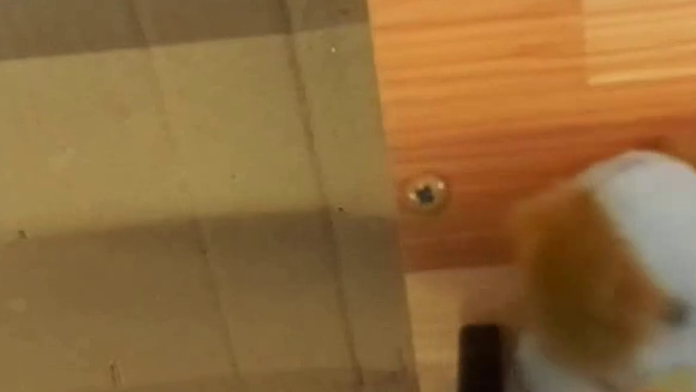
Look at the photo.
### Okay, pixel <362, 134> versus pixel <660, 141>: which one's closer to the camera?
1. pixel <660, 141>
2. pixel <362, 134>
1

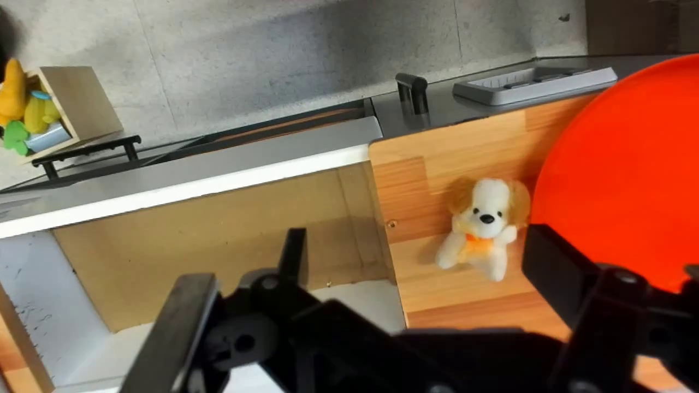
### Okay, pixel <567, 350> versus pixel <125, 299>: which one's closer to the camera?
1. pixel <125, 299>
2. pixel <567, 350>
2

